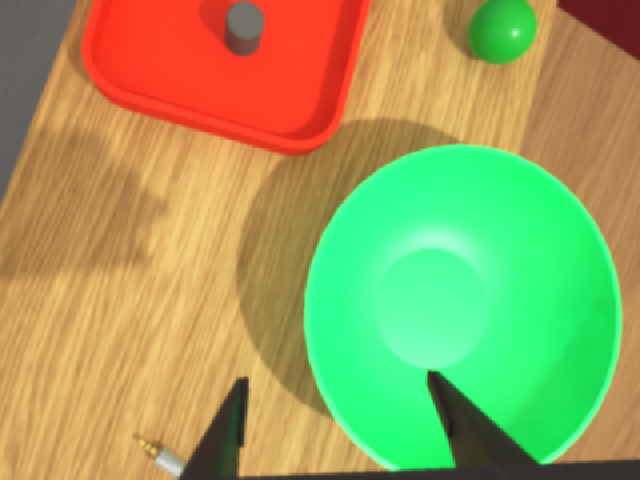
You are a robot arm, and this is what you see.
In camera coordinates, the plug at <164, 459> has a depth of 30cm.
The bowl at <462, 306> lies at roughly 35cm from the camera.
The actual distance between the ball at <502, 31> and the plug at <164, 459> is close to 32cm.
The depth of pixel <270, 159> is 34cm.
The cylinder at <244, 28> is at a depth of 31cm.
The bowl at <462, 306> lies at a distance from the cylinder at <244, 28> of about 22cm.
